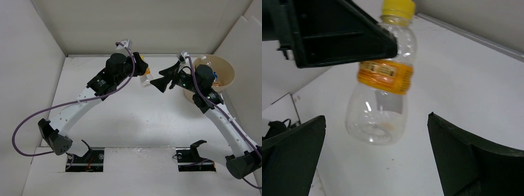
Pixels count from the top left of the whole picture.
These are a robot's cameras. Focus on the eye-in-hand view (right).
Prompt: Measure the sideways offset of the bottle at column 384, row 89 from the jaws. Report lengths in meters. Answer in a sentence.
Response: Laterally, the bottle at column 384, row 89 lies away from the gripper tips by 0.007 m right.

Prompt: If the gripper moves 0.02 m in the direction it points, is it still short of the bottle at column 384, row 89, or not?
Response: yes

